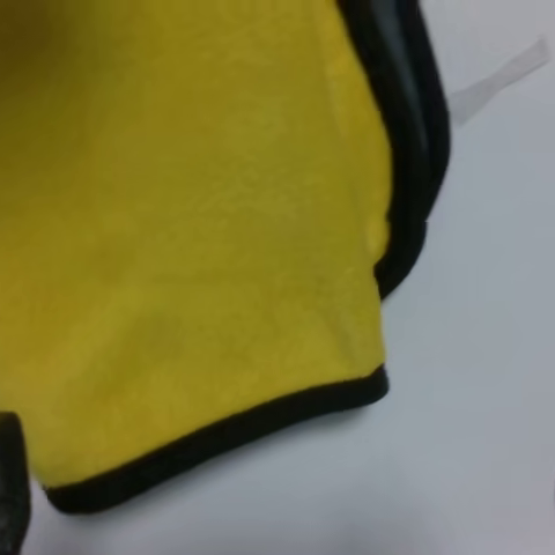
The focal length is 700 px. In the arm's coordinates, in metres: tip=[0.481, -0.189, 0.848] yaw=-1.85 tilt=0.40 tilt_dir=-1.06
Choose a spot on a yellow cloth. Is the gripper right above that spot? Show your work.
Yellow cloth: at (145, 184)
Where the gripper would land: (179, 342)
Gap right in the image ≈ -0.009 m
Gap up in the image ≈ 0.046 m
Image right, in the arm's axes = (cos(yaw), sin(yaw)) = (cos(-1.85), sin(-1.85)) = (-0.276, -0.961)
Image up, in the arm's axes = (-sin(yaw), cos(yaw)) = (0.961, -0.276)
Move = gap right · image right + gap up · image up = -0.009 · (-0.276, -0.961) + 0.046 · (0.961, -0.276) = (0.047, -0.004) m
New position = tip + move = (0.481, -0.189) + (0.047, -0.004) = (0.528, -0.193) m
Length of the move = √(0.047² + (-0.004)²) = 0.047 m
Lined up (within 0.02 m)? 0.047 ≥ 0.02, so no
